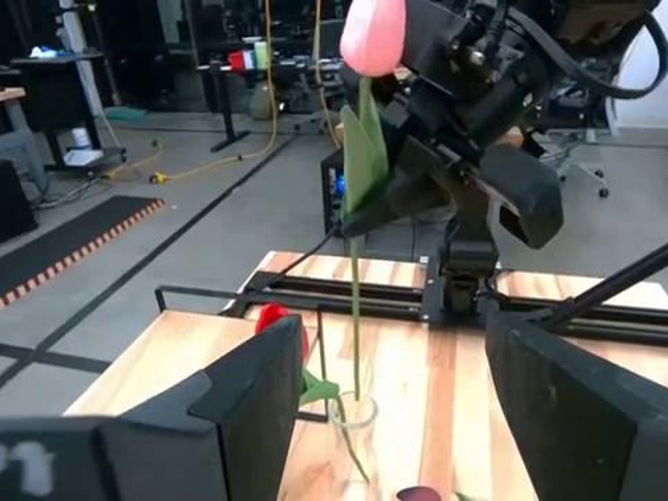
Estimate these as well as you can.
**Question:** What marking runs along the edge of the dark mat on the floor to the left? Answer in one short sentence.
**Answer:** The mat's edge has a striped border of alternating orange and dark marks.

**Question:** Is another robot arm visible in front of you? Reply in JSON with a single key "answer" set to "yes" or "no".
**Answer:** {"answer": "yes"}

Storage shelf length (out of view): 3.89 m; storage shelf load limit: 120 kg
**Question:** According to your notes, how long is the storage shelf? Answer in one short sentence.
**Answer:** The storage shelf is 3.89 m long.

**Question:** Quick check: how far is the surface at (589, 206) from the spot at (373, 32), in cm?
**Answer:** 332 centimetres

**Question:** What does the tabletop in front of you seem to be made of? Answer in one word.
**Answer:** Wood

